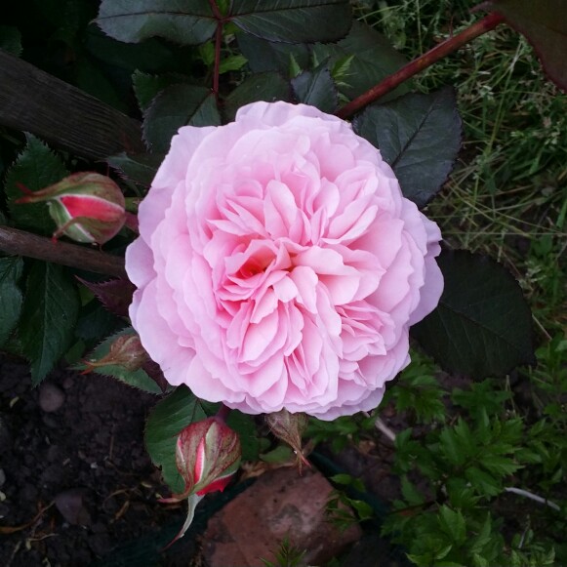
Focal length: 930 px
**Question:** distance camera the rose stem at (422, 64)
**Answer:** 30.6 cm

**Question:** Next, the distance between the pink rose bloom at (281, 263) and the green leaf at (477, 318).
**Answer:** 10.6 cm

**Question:** Is pixel (215, 137) nearer than 10 cm to the camera or not?
**Answer:** no

**Question:** Report the point-to-point distance between pixel (249, 224) and the rose stem at (422, 64).
**Answer:** 8.7 cm

**Question:** Distance from camera to the green leaf at (477, 318) minus distance to the pink rose bloom at (281, 263): what is it?
**Answer:** 7.4 cm

**Question:** Pixel (494, 364) and the red-streaked rose bud at (205, 462): which of them is farther from the lens?
**Answer:** pixel (494, 364)

**Question:** How far is pixel (448, 446) away from the red-streaked rose bud at (205, 462)?
**Answer:** 21.4 cm

